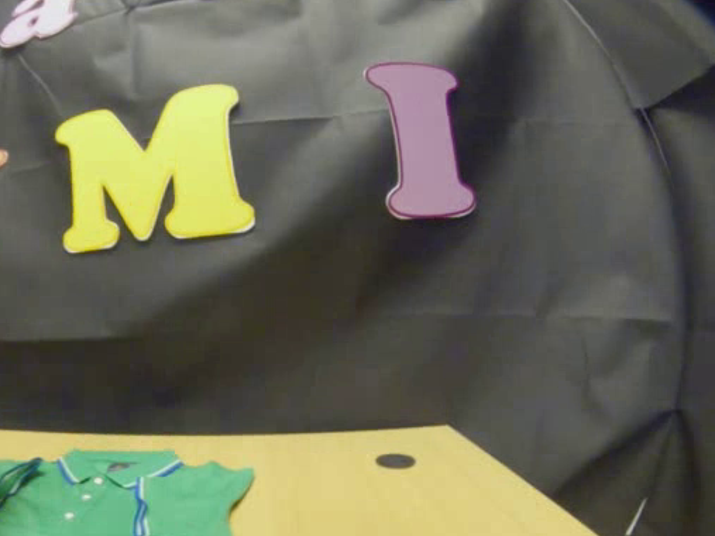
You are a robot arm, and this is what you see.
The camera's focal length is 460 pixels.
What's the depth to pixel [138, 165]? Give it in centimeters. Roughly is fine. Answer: 69 cm
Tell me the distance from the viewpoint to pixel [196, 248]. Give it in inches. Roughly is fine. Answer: 27 in
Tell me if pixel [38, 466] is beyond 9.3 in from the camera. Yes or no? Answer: yes
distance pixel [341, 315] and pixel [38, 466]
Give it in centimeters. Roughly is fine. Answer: 52 cm
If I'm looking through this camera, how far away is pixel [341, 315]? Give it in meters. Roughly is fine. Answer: 0.71 m
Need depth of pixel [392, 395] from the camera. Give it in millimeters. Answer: 723 mm
